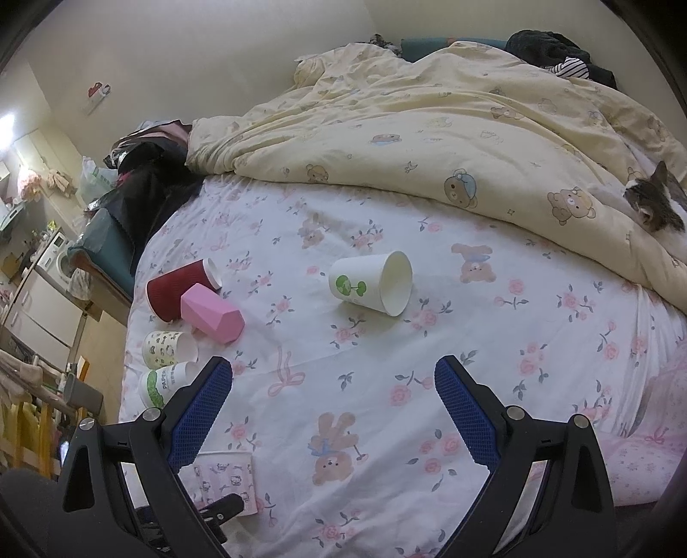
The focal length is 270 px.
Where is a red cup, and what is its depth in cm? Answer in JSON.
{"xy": [165, 289], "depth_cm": 37.8}
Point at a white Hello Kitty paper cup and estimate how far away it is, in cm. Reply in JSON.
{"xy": [378, 281], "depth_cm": 25.9}
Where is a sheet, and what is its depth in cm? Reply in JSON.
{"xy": [332, 380], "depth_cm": 27.4}
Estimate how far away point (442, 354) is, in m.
0.244
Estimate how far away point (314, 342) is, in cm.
31.2
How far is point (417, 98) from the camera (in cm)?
48.5
